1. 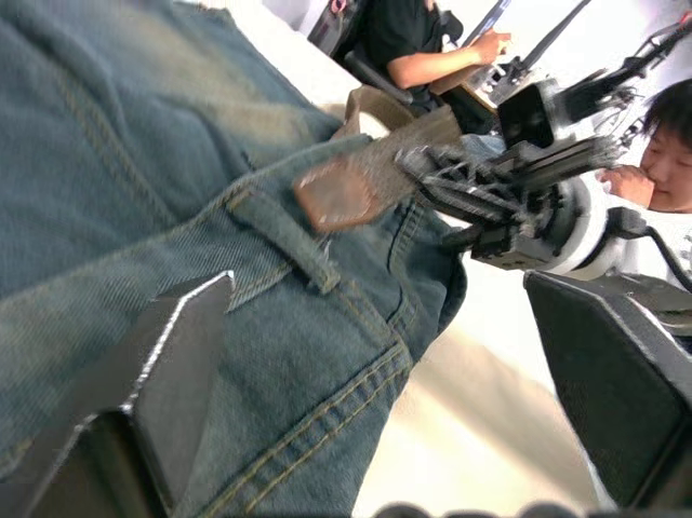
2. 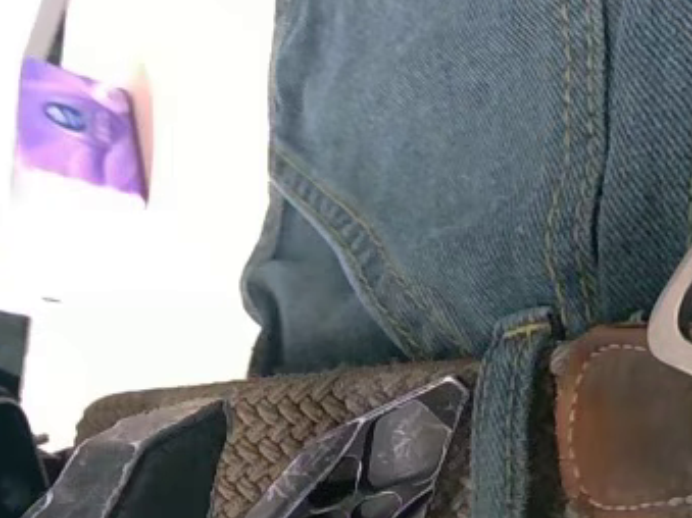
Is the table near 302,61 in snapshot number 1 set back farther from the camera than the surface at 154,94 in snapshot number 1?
Yes
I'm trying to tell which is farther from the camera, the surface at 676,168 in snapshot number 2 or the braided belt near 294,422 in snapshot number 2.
The farther one is the braided belt near 294,422 in snapshot number 2.
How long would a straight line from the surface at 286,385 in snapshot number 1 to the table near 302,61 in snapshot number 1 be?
I get 455mm.
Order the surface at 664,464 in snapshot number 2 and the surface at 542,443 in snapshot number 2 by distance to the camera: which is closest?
It's the surface at 664,464 in snapshot number 2.
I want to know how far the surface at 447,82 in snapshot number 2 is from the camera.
It's 196mm away.
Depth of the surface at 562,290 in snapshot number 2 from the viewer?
Maybe 140mm.
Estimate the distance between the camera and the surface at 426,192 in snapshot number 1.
Approximately 219mm.
